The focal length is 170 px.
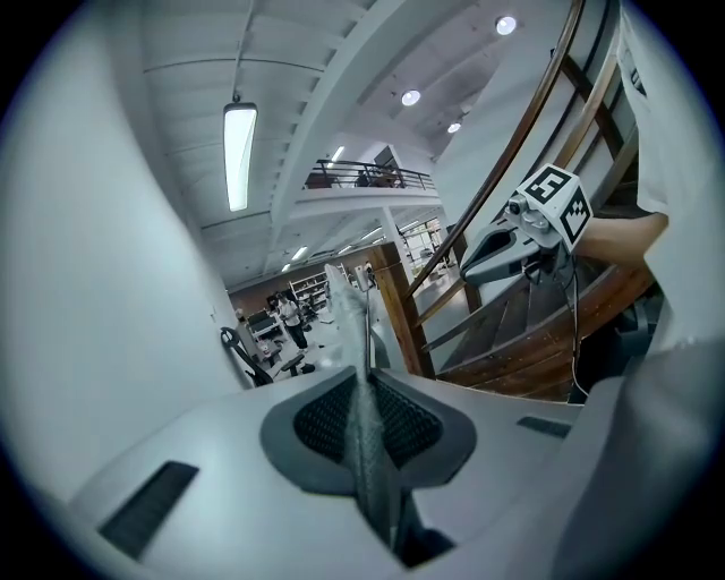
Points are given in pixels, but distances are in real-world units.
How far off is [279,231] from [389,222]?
7.992 ft

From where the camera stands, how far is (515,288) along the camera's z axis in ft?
1.97

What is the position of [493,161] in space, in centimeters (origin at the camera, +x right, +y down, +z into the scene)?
(139.6, -134.4, 130.4)

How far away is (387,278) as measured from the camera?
111.4 cm

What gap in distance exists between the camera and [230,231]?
213.6cm

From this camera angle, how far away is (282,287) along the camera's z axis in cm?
578.5

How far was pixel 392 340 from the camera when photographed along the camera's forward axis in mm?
2627

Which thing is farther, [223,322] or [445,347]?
[445,347]

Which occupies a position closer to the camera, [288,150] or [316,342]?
[288,150]

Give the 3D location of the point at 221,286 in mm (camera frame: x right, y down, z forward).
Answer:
(-2331, -17, 2358)

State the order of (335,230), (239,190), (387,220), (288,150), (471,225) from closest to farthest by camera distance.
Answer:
(239,190), (288,150), (471,225), (387,220), (335,230)

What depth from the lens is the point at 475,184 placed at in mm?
1566

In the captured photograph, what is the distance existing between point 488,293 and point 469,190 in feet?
4.34

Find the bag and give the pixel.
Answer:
(361,420)

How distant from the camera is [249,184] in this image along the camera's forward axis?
1.60m

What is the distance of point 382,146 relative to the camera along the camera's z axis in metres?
4.89

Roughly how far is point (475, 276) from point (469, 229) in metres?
2.16

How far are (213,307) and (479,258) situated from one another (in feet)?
6.74
